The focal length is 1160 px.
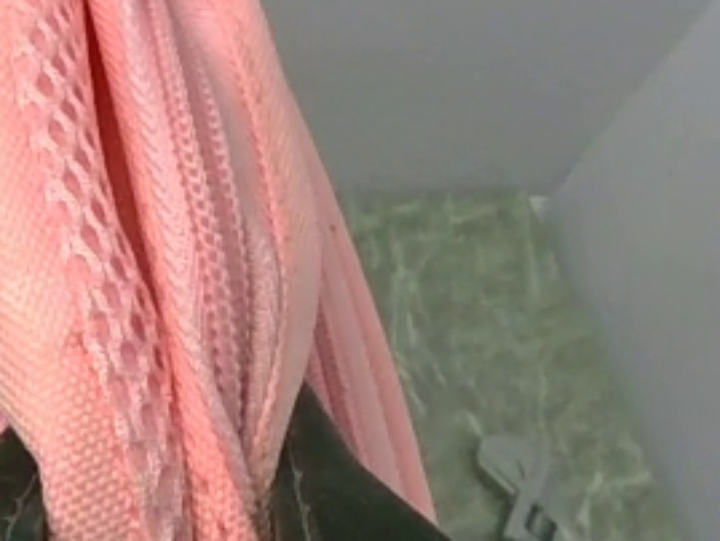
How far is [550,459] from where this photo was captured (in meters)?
0.73

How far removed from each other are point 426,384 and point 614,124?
22.3cm

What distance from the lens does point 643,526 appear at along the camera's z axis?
28.78 inches

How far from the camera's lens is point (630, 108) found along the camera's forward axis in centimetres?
78.4

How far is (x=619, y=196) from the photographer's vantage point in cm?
79.7

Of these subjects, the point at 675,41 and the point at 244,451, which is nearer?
the point at 244,451

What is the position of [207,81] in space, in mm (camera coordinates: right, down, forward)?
(-16, -20, 119)

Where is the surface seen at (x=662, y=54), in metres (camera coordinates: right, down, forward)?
(0.187, -0.135, 0.749)

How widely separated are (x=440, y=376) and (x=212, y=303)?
63.1cm

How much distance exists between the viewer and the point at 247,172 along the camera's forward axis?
120 millimetres

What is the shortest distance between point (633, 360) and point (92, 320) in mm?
720

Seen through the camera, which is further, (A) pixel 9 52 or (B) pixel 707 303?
(B) pixel 707 303

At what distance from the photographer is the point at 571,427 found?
0.75 metres

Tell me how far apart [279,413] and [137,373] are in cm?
1.8

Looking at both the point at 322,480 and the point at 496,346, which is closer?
the point at 322,480

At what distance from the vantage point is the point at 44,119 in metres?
0.10

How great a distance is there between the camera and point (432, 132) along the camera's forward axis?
0.76 meters
